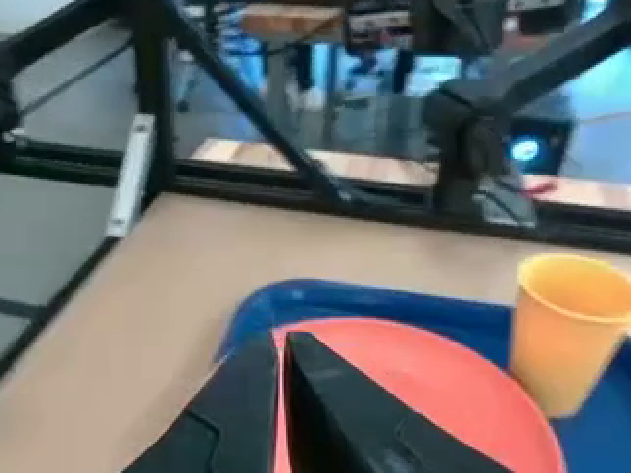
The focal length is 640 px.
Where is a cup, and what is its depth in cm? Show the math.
Position in the image: (581, 299)
Edges: (521, 381), (599, 261)
Span in pixels = √((599 − 521)² + (381 − 261)²) = 143 px
Physical span ≈ 11.0 cm
Depth = focal length × physical span / span in pixels = 640 × 11.0 / 143 = 49.2 cm
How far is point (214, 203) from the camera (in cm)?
83.7
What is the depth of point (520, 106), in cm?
66.3
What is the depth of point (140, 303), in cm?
65.9
